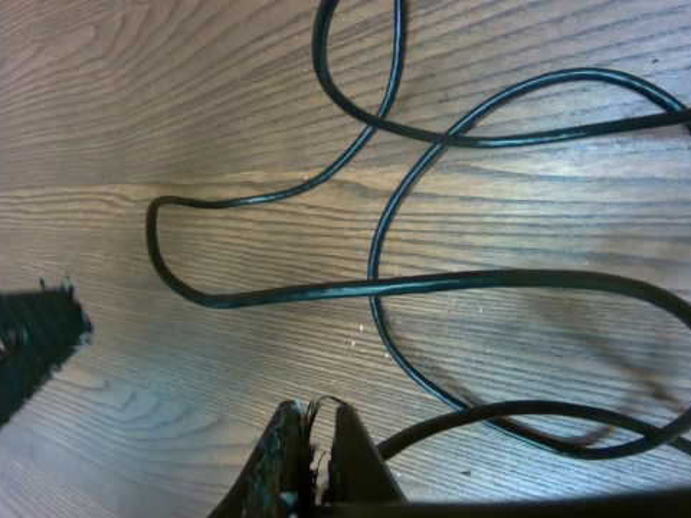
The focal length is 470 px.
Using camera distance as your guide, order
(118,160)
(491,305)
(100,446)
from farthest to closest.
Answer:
(100,446) > (118,160) > (491,305)

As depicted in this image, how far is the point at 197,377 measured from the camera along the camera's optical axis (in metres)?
0.325

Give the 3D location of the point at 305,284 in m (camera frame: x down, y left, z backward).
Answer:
(0.015, 0.023, -0.269)

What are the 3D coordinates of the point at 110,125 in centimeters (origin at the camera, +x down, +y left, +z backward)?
(-10.2, 18.1, -34.9)

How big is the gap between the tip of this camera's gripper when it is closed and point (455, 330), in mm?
143

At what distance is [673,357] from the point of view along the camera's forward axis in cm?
18.4

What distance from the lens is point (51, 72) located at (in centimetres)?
38.5

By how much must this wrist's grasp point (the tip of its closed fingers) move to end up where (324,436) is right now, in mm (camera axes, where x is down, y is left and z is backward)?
(70, 9, -178)

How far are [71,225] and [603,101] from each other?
0.394 m

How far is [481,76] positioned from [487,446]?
0.171 meters

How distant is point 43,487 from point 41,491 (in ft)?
0.033

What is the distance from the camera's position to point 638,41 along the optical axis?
0.180 m

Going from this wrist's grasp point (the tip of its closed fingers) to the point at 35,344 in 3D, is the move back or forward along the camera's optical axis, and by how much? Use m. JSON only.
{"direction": "forward", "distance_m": 0.035}

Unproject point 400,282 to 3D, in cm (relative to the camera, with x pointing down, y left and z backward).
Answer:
(1.2, -2.8, -23.8)

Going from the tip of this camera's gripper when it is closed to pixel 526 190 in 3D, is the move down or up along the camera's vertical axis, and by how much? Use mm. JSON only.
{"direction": "up", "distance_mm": 64}

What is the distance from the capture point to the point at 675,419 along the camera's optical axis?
18.5 centimetres

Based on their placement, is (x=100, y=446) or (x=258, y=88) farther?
(x=100, y=446)

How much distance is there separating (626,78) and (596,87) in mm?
10

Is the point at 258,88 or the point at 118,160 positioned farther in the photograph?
the point at 118,160

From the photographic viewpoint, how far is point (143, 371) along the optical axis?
1.166ft

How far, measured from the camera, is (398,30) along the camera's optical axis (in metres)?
0.226

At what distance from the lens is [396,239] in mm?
238

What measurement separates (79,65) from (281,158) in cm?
22.1

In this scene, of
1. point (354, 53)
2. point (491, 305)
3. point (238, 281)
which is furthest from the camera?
point (238, 281)

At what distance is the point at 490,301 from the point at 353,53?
0.142 meters

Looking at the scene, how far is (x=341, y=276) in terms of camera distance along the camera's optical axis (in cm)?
25.6
